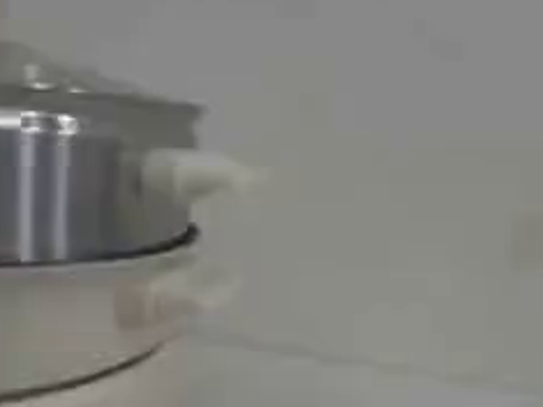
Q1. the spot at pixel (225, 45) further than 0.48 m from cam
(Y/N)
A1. Y.

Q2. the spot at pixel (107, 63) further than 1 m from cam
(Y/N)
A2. N.

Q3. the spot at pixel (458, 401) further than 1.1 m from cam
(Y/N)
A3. N.

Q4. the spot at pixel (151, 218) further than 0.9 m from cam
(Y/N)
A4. N.

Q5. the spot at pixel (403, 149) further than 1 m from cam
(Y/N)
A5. N.

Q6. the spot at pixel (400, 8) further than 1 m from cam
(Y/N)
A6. N.

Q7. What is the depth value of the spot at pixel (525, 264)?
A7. 0.653 m.

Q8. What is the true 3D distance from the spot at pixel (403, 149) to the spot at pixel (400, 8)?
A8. 0.121 m.

